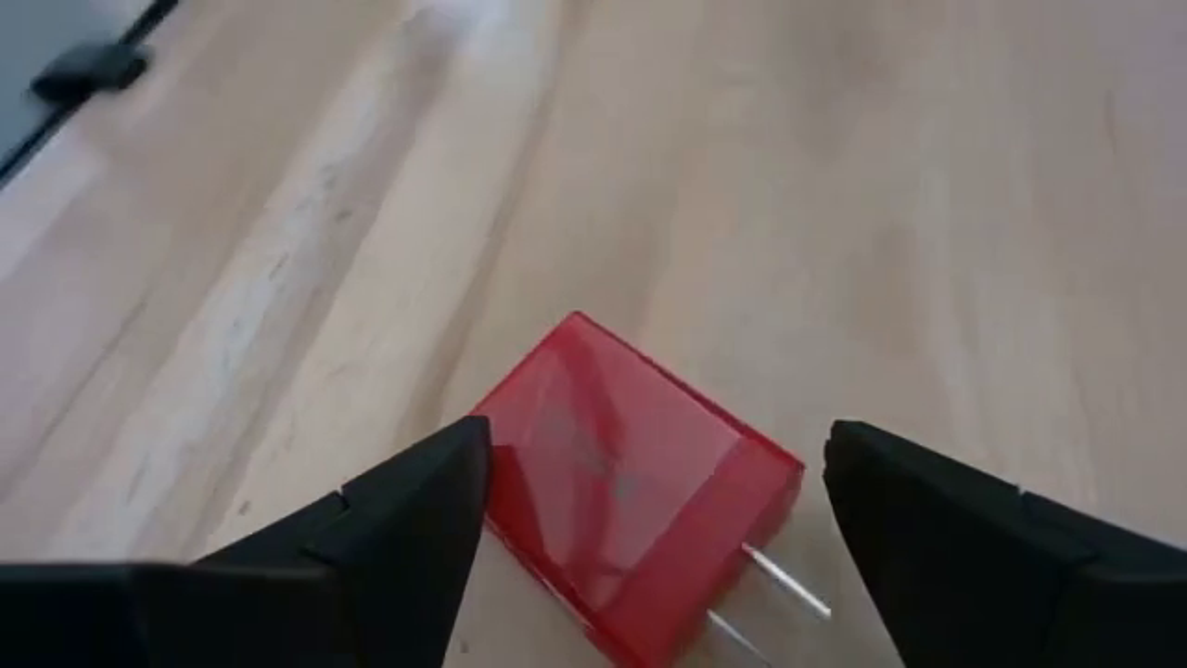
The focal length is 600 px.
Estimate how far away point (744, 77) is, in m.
0.164
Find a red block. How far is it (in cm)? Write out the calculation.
Pixel: (640, 483)
Endpoints: (541, 580), (688, 387)
Apparent span = √((688 − 541)² + (580 − 387)²) = 243 px
Actual span ≈ 4.0 cm
Distance = focal length × actual span ÷ apparent span = 600 × 4.0 ÷ 243 = 9.9 cm
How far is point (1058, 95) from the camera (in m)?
0.146
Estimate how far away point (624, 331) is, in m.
0.131
